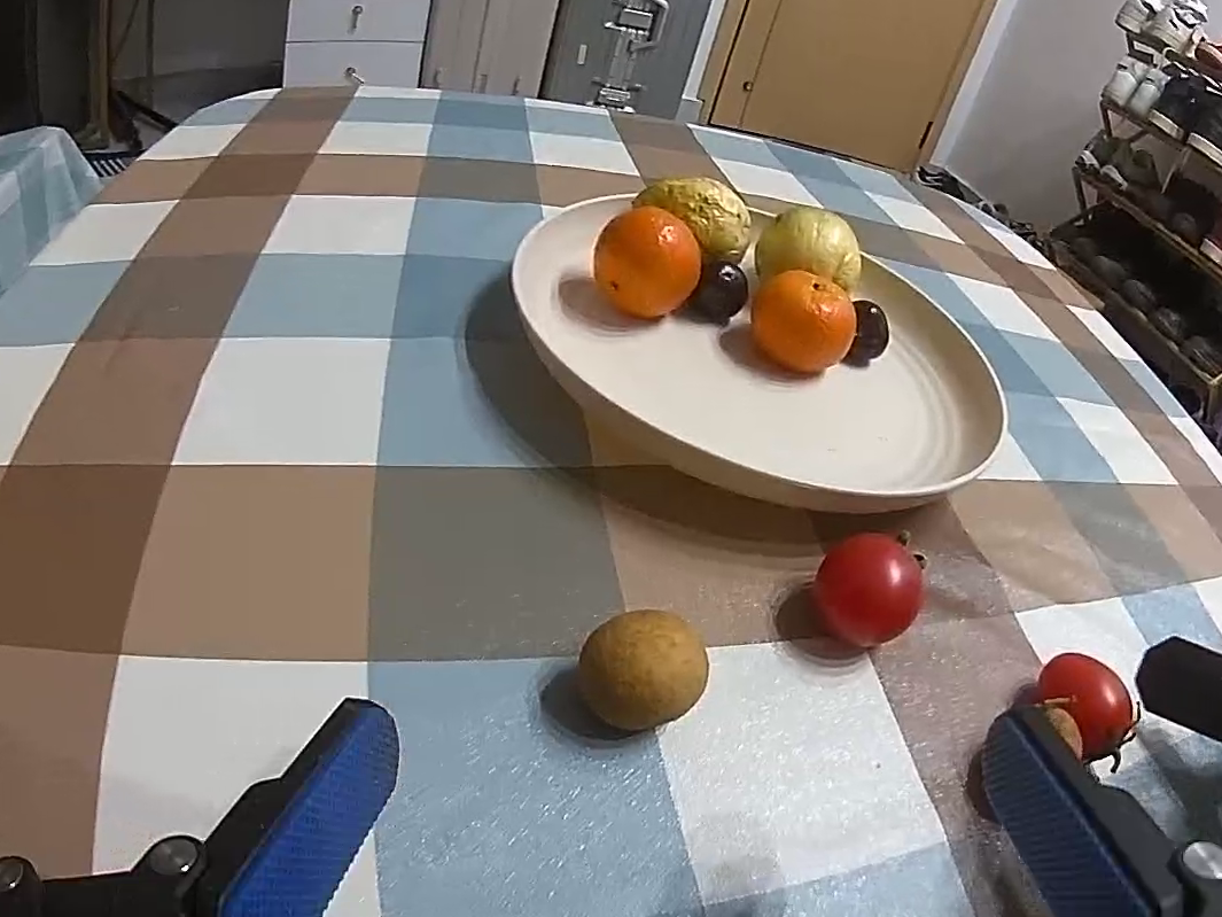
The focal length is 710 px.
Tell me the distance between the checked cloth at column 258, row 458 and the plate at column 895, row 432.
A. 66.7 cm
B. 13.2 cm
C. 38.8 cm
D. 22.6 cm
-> D
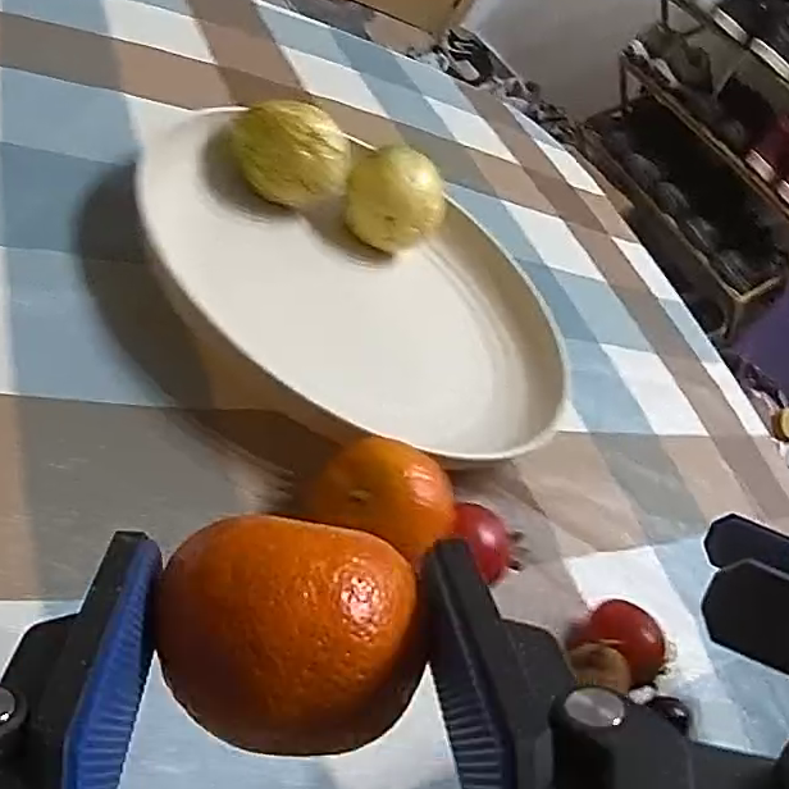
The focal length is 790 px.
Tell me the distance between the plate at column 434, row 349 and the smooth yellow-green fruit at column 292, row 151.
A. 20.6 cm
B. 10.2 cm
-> B
